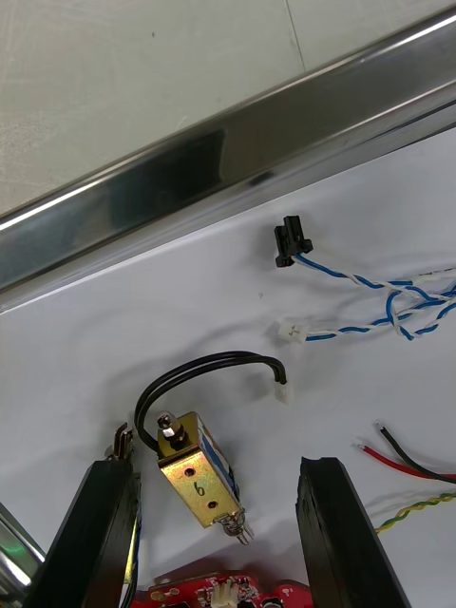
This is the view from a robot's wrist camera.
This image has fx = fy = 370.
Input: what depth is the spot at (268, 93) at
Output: The spot at (268, 93) appears at a camera distance of 6.5 centimeters.
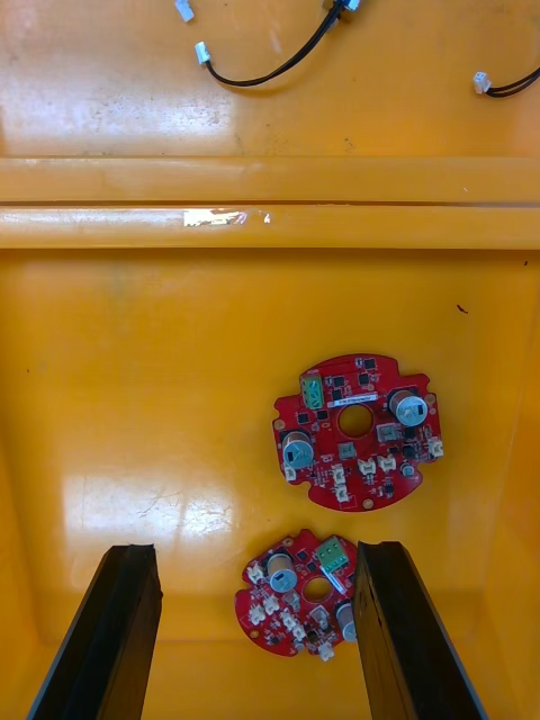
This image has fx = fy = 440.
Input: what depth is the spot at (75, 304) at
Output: The spot at (75, 304) appears at a camera distance of 23.5 centimeters.
